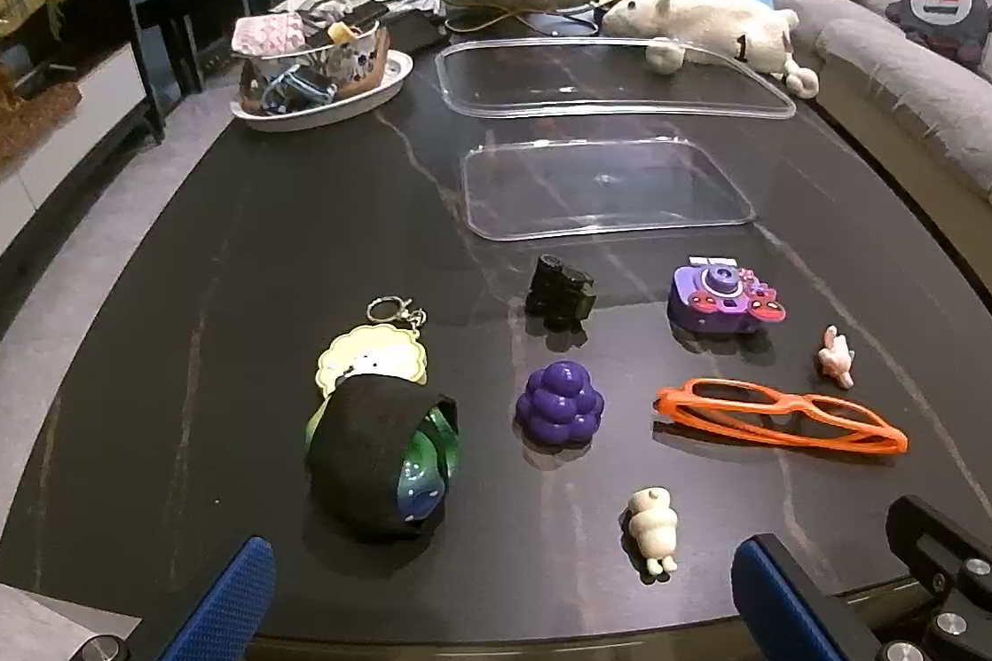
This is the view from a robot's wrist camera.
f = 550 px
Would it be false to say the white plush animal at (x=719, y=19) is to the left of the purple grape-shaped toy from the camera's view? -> Yes
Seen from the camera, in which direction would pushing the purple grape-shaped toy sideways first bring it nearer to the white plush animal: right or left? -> Right
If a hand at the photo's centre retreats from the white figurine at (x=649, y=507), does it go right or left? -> Left
